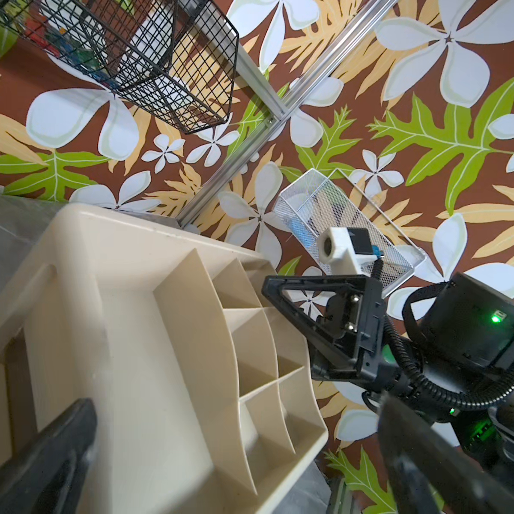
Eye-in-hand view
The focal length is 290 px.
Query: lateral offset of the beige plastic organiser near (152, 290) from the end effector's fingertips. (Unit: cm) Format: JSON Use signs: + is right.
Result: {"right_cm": -6.9}
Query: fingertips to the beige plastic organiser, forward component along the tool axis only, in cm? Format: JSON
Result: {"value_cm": 14.2}
